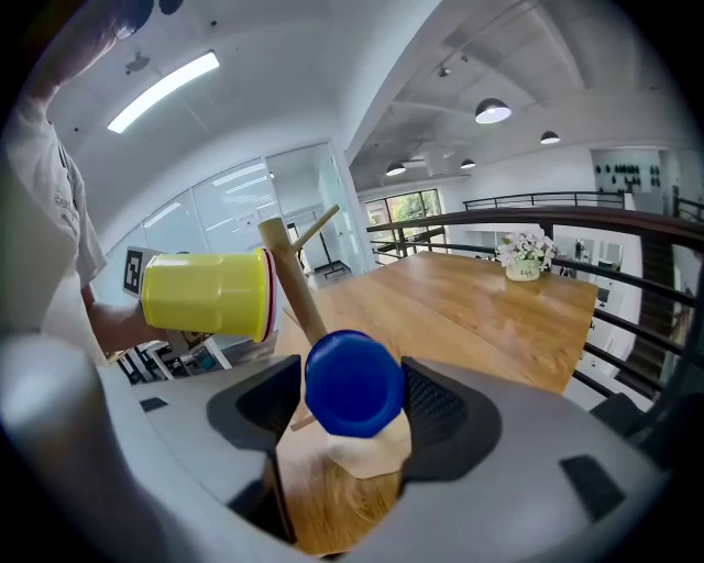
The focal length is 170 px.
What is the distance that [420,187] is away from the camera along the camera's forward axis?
590.9 centimetres

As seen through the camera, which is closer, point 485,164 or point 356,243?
point 356,243

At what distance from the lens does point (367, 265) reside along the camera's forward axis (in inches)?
101.58

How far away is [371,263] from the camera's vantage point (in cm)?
259.4

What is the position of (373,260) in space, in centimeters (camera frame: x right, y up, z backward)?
(32.4, 29.1, -259.8)

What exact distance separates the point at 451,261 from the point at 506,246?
0.370 metres

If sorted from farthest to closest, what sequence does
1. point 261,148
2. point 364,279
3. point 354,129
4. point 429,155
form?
point 429,155 → point 261,148 → point 354,129 → point 364,279

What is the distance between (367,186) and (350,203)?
3.623 metres

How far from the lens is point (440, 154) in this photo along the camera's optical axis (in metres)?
4.086

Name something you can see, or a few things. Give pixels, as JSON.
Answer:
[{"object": "mug tree", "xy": [290, 274]}]

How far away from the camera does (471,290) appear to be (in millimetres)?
515

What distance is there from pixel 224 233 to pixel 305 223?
131.78 inches

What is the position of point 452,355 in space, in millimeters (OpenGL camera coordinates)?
(226, -176, -324)

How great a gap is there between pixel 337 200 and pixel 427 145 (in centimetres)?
498.9

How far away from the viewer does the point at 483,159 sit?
182.16 inches

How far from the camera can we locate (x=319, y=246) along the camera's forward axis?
558.2 centimetres

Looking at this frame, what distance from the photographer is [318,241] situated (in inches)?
217.17

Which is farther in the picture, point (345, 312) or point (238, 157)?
point (238, 157)
